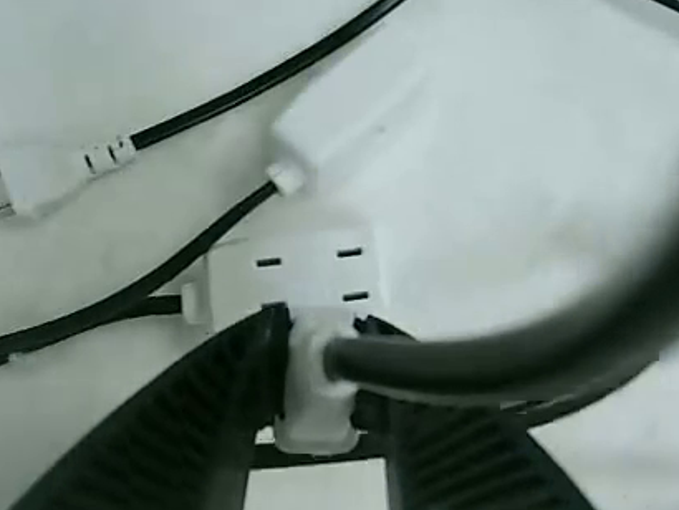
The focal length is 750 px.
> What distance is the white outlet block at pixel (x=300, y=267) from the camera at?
Its depth is about 221 mm.
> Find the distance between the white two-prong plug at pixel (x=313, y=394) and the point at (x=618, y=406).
My estimate is 123 mm.
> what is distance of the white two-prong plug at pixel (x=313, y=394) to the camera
That's 122 mm.
